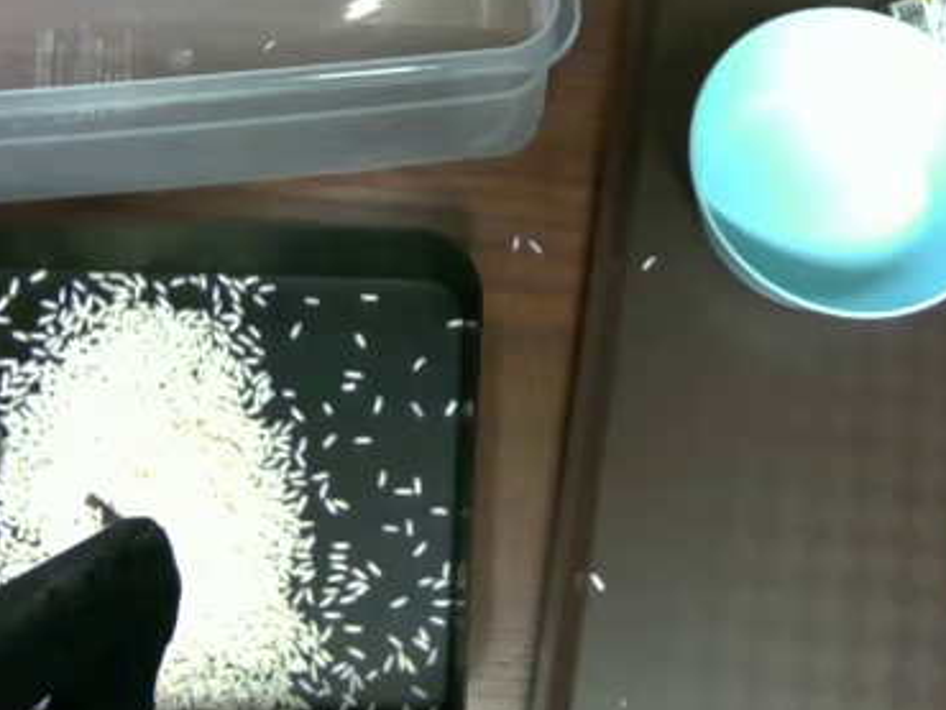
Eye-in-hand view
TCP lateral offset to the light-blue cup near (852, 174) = right by 5 in
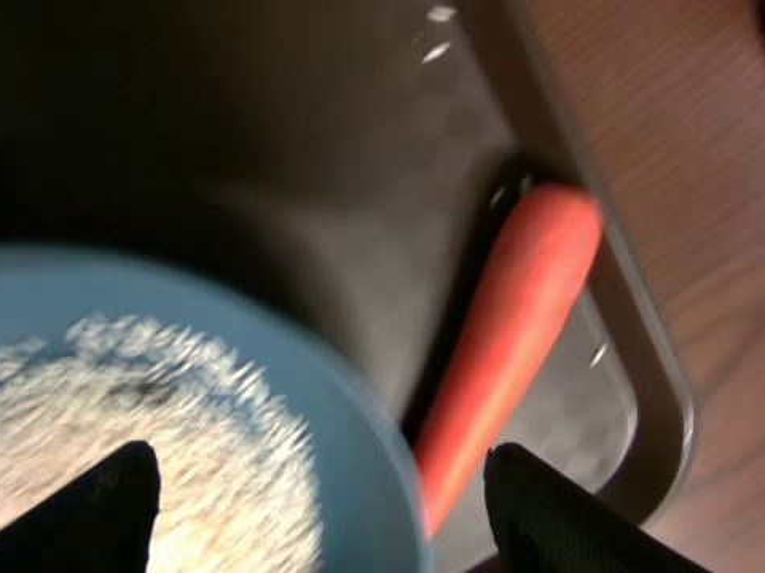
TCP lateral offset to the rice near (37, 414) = left by 4 in
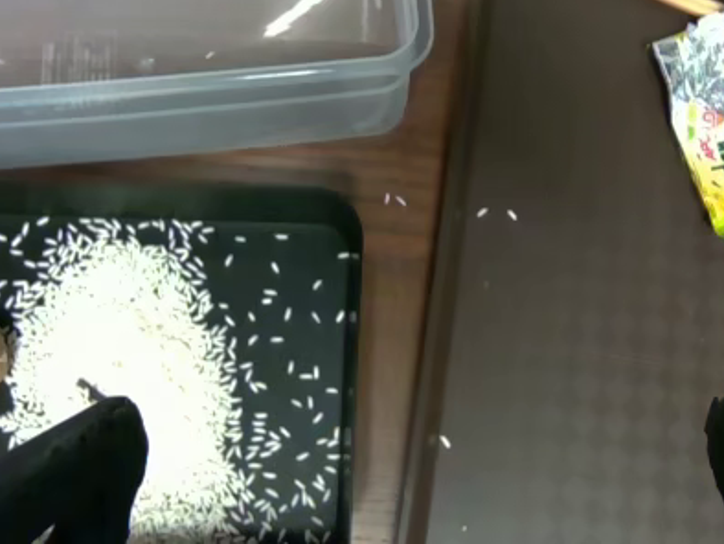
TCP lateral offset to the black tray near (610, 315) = right by 4 in
